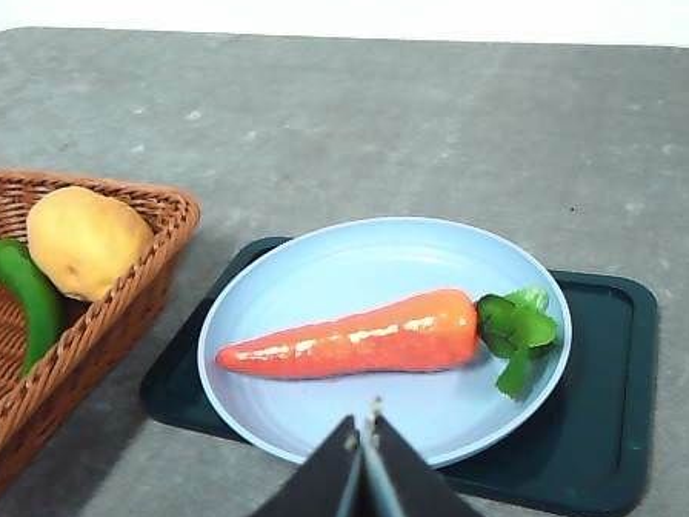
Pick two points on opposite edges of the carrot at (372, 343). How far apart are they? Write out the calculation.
True size ≈ 13.0 cm
Edge pixels: (232, 371), (478, 322)
Apparent size = √((478 − 232)² + (371 − 322)²) = 251 px
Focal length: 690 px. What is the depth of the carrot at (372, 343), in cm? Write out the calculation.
Depth = focal length × true size ÷ apparent size = 690 × 13.0 ÷ 251 = 35.7 cm
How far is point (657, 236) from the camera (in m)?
0.444
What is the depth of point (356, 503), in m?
0.109
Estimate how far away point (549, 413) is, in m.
0.342
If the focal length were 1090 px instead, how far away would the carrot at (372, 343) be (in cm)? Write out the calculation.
Depth = focal length × true size ÷ apparent size = 1090 × 13.0 ÷ 251 = 56.5 cm
